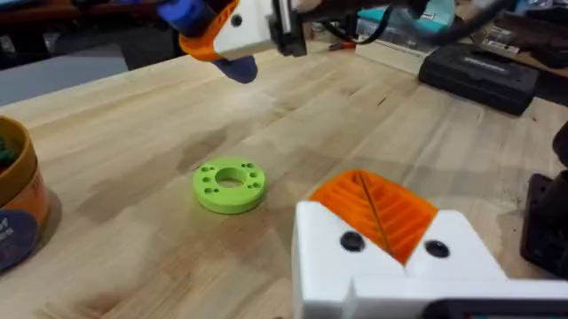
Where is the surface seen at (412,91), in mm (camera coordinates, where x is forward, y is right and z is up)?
(713, 288, 157)

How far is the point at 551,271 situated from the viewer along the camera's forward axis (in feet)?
1.178

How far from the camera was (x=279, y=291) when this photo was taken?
309 millimetres

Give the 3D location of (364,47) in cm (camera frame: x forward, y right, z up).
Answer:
(85.1, 21.8, 30.4)

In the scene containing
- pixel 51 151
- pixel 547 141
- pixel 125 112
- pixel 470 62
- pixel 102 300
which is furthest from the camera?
pixel 470 62

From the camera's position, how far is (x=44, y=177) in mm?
391

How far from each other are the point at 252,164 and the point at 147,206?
13.6cm

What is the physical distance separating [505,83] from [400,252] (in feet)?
2.413

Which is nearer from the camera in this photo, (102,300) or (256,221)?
(102,300)

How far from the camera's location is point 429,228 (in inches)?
4.90

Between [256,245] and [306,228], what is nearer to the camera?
[306,228]

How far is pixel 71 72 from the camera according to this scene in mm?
1848

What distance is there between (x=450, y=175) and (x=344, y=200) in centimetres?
41.7

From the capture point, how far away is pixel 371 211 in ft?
0.445

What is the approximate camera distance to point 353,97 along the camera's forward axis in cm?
65.9

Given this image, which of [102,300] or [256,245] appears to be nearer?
[102,300]

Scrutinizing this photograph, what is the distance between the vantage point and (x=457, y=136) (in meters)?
0.585

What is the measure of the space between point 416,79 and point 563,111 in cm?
32.4

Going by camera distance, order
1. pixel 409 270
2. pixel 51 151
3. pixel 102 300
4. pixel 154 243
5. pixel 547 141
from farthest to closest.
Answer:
1. pixel 547 141
2. pixel 51 151
3. pixel 154 243
4. pixel 102 300
5. pixel 409 270

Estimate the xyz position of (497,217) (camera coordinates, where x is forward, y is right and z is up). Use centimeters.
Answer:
(42.6, 28.5, -7.2)

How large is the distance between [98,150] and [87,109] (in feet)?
0.382

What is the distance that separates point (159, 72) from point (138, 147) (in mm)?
251

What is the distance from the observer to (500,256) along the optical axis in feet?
1.228
